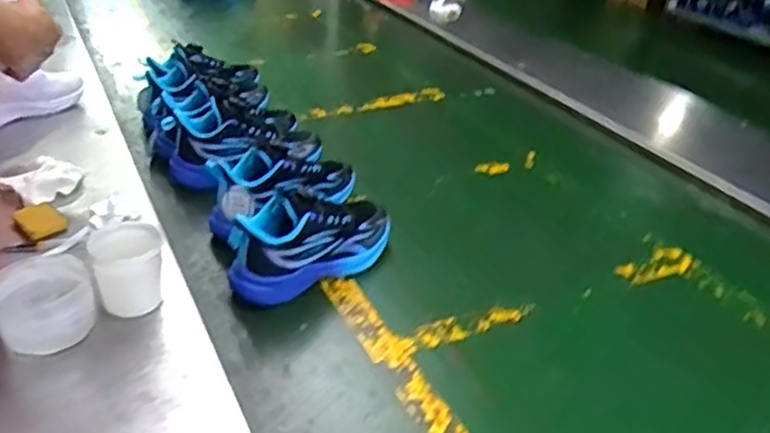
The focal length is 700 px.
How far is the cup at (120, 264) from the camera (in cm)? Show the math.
Endpoints: (124, 222), (125, 318)
Real span ≈ 10.5 cm
Span in the image = √((125 - 124)² + (318 - 222)²) = 96 px
Depth = focal length × real span / span in the image = 700 × 10.5 / 96 = 76.6 cm
